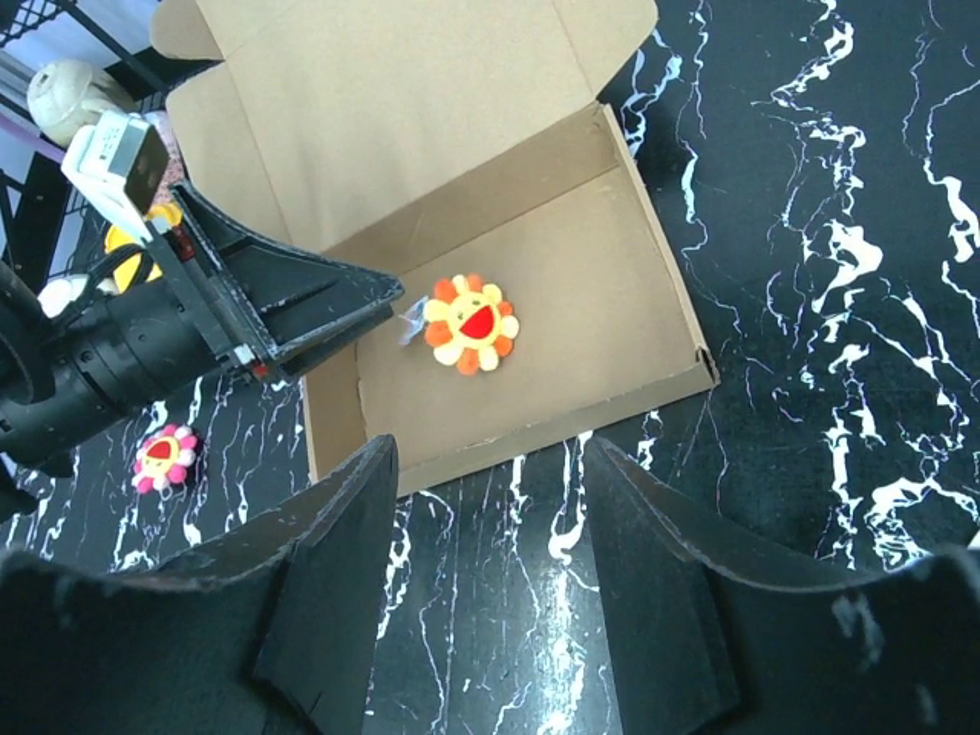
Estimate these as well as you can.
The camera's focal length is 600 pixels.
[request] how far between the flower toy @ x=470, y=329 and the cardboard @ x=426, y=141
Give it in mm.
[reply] about 137 millimetres
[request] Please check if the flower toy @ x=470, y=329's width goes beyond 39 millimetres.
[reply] yes
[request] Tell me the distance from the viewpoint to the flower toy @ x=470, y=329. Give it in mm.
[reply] about 426 millimetres
